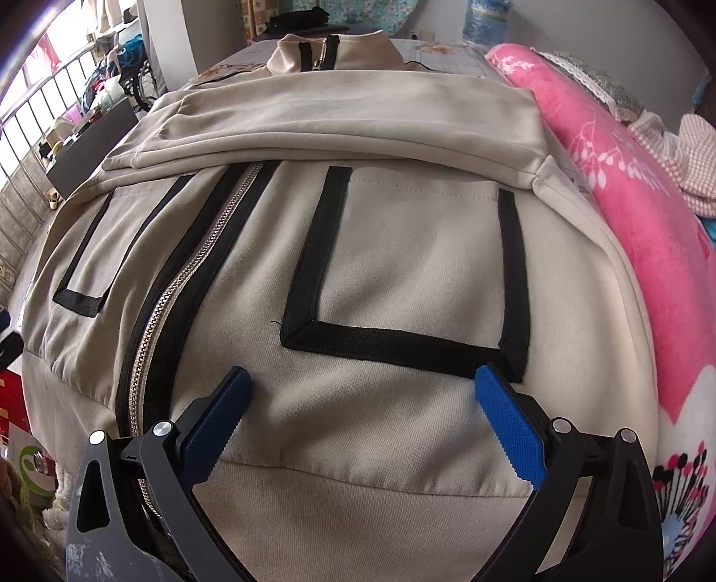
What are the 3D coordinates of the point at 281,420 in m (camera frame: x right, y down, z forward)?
(-0.032, 0.049, 0.094)

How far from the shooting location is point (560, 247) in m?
0.131

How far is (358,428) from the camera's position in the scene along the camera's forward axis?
9.6 cm

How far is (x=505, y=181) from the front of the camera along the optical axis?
0.150 metres

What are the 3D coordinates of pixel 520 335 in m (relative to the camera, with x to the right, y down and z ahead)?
(0.072, 0.020, 0.113)

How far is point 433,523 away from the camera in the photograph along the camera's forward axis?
7.6 centimetres

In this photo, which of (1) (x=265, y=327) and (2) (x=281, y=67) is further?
(2) (x=281, y=67)

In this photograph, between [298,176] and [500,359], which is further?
[298,176]

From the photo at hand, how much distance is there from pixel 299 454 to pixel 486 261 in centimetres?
12.4

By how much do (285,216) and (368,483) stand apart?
0.140m

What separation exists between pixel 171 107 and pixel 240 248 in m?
0.258

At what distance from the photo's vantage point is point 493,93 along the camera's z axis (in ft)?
0.657

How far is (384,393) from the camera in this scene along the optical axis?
102mm

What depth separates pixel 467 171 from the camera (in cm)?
15.3

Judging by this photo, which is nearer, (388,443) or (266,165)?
(388,443)

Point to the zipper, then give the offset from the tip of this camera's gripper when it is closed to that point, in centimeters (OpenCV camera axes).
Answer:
(188, 278), offset (-9.3, -4.4, -0.8)

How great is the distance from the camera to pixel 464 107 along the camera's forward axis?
0.186 m

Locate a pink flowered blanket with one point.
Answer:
(635, 215)
